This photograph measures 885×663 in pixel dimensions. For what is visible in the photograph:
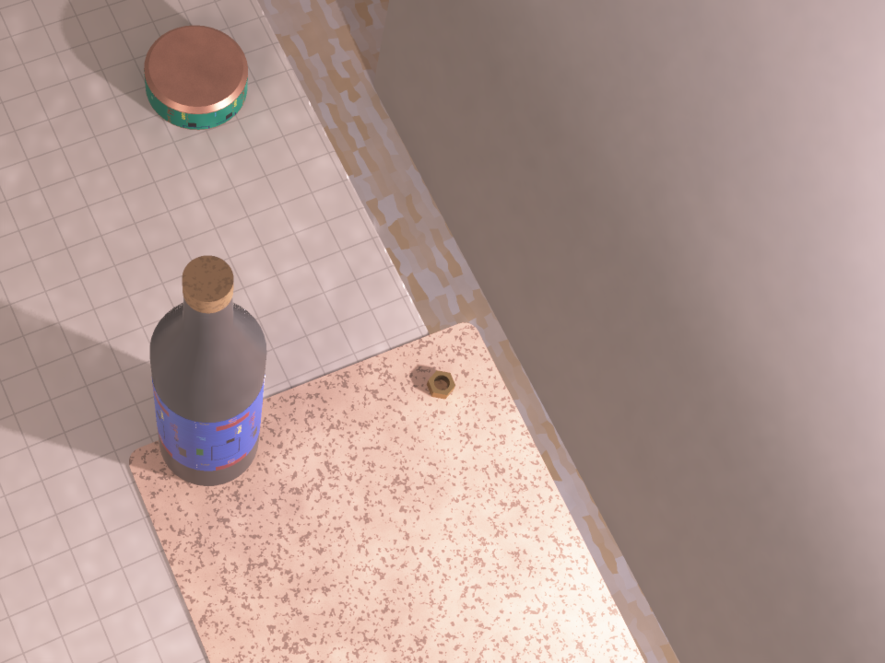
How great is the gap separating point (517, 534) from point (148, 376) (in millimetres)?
311

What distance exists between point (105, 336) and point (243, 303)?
0.365ft

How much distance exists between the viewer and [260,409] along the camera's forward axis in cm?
106.4

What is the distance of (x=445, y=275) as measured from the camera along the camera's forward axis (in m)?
2.18

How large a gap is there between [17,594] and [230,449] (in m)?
0.19

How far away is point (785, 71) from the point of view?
126.1cm

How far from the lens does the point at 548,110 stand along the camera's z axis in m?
1.73

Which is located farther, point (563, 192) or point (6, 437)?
point (563, 192)

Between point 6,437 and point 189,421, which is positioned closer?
point 189,421

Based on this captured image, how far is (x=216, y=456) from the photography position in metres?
1.07

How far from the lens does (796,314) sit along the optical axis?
1.40 m

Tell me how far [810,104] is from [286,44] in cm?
120.4

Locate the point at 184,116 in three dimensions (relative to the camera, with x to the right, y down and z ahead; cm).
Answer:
(-21.1, -17.6, 123.3)

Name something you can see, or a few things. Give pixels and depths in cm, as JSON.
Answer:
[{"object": "nut", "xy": [444, 378], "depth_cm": 119.6}, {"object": "bottle", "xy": [207, 378], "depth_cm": 95.5}]

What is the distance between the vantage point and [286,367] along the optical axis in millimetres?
1188

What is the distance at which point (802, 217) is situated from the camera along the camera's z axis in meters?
1.32

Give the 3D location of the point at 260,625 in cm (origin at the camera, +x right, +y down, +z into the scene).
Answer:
(-13.4, 21.7, 110.8)

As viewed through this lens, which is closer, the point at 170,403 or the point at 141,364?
the point at 170,403
